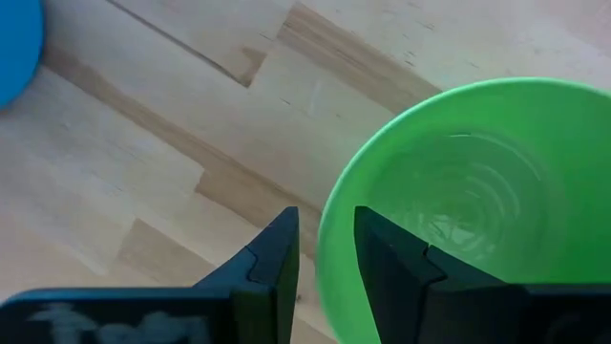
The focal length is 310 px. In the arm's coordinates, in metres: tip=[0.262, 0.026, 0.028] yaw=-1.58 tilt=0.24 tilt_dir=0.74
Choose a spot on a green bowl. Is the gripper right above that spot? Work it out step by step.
Green bowl: pixel (482, 170)
Where the gripper would land: (336, 209)
Error right in the picture ≈ 0.062 m
Error up in the picture ≈ 0.015 m
Picture right, in the arm's axes = (cos(yaw), sin(yaw)) = (cos(-1.58), sin(-1.58)) = (-0.009, -1.000)
Picture up, in the arm's axes = (-sin(yaw), cos(yaw)) = (1.000, -0.009)
Move = error right × picture right + error up × picture up = 0.062 × (-0.009, -1.000) + 0.015 × (1.000, -0.009) = (0.014, -0.062) m
New position = tip + move = (0.262, 0.026) + (0.014, -0.062) = (0.276, -0.036) m
Distance to move = √(0.014² + (-0.062)²) = 0.064 m
Lined up (within 0.02 m)? 0.064 ≥ 0.02, so no
